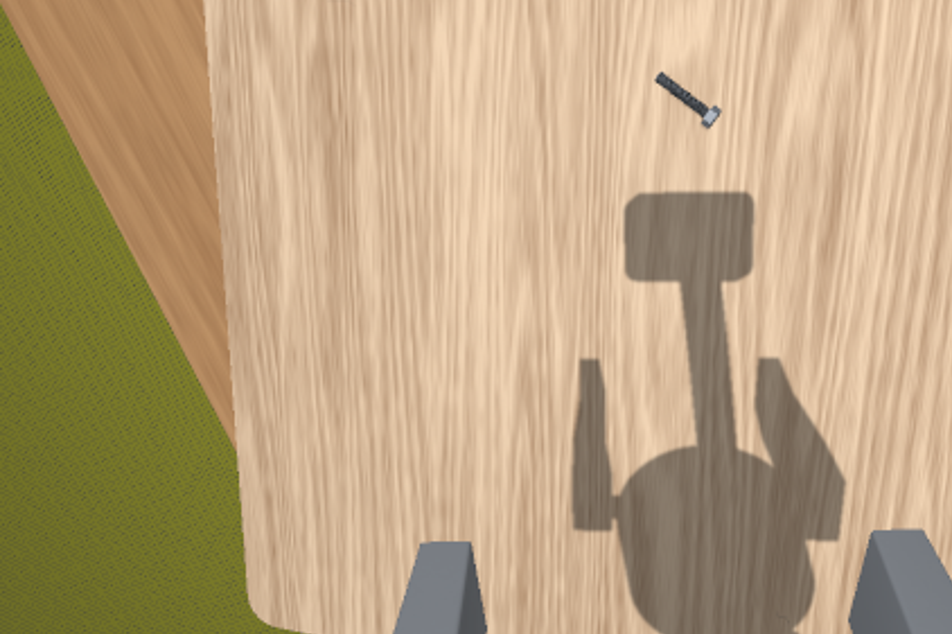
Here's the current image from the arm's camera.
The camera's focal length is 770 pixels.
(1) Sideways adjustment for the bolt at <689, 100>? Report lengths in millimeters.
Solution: right: 30 mm
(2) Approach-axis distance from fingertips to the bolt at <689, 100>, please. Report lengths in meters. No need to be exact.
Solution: 0.23 m
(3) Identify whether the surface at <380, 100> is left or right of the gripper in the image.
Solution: left
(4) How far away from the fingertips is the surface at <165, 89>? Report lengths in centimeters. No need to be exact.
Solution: 36 cm
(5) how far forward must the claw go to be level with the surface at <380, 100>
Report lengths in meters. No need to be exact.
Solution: 0.26 m
